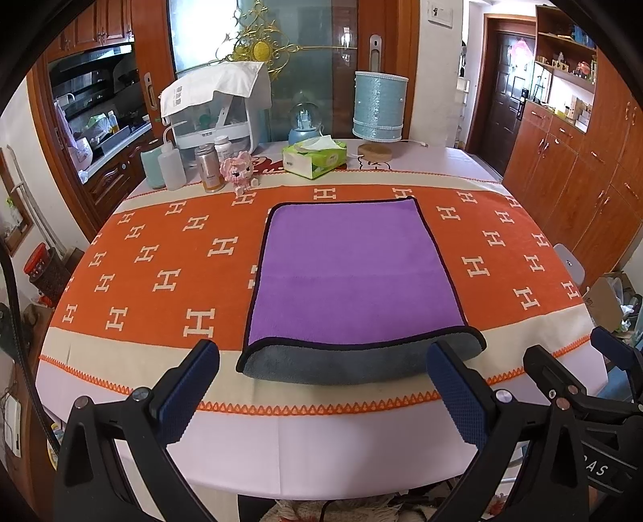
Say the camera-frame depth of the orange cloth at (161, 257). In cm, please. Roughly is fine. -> Roughly 39 cm from the viewpoint.
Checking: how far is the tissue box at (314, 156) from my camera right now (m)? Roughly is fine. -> I'd say 0.50 m.
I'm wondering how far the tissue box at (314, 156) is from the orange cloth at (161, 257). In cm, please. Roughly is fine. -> I get 38 cm.
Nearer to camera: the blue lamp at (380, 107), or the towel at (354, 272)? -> The towel, I think.
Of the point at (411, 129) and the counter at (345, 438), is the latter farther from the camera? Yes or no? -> no
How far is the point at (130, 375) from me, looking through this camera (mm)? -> It's 247 mm away.
